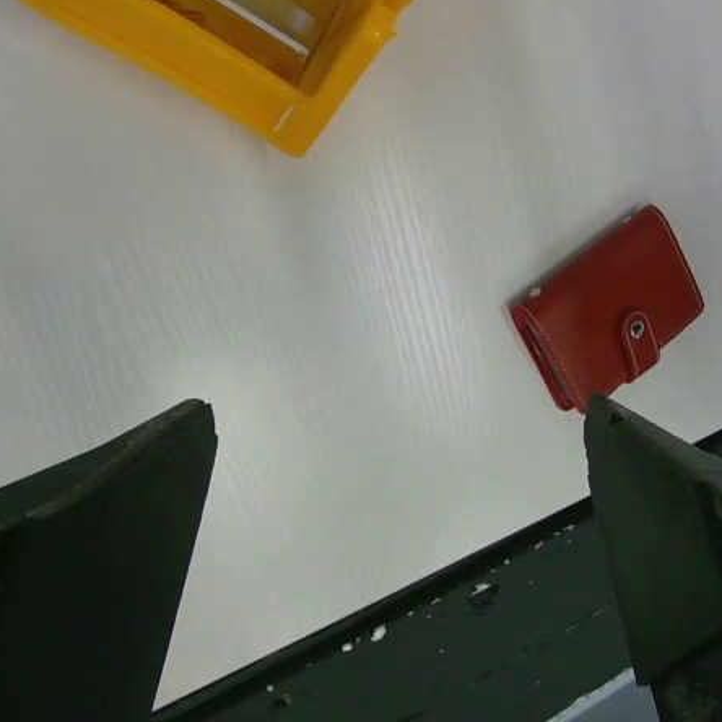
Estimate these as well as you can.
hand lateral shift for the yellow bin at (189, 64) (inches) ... left: 3
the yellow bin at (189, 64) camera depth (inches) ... 10
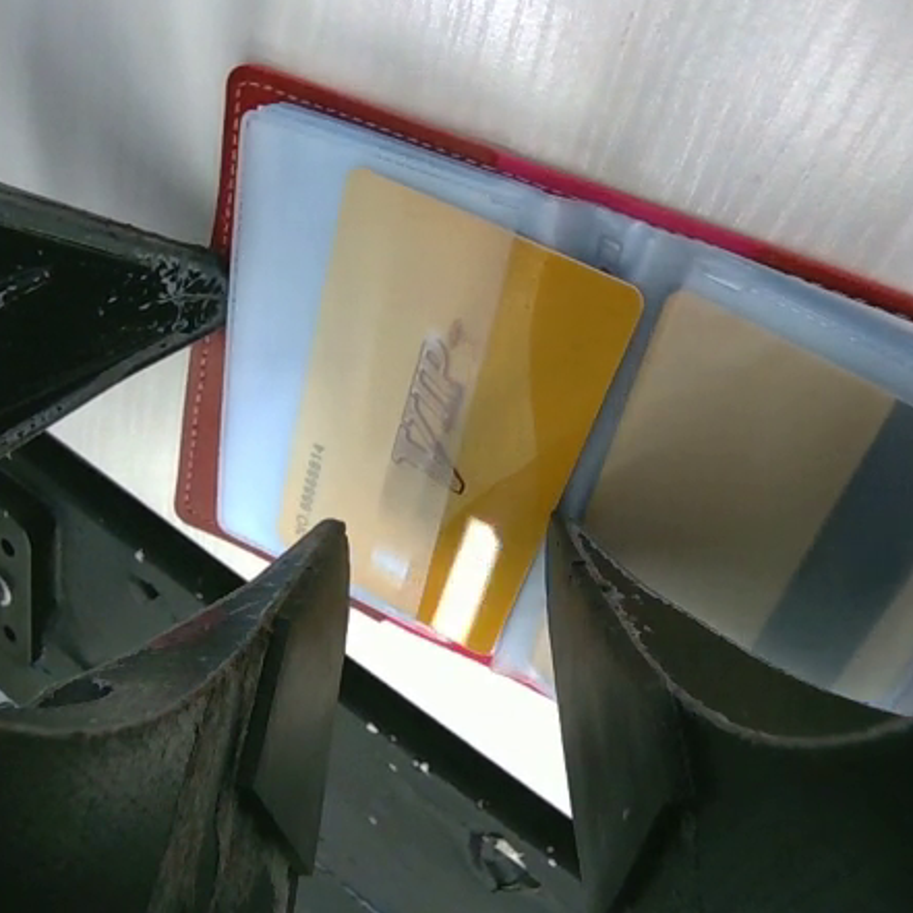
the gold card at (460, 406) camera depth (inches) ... 6
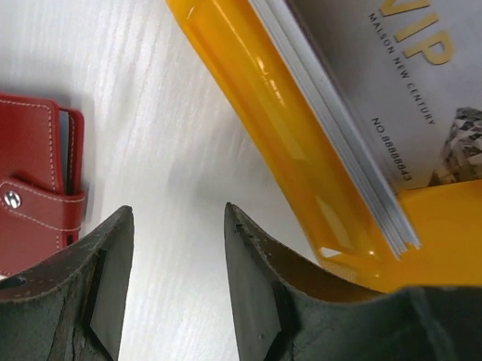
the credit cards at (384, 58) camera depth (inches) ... 5
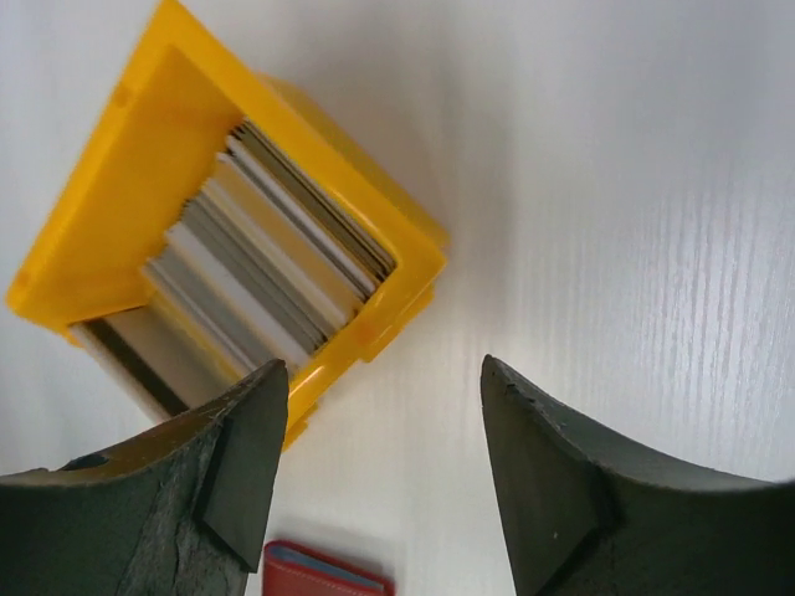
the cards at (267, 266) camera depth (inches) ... 8
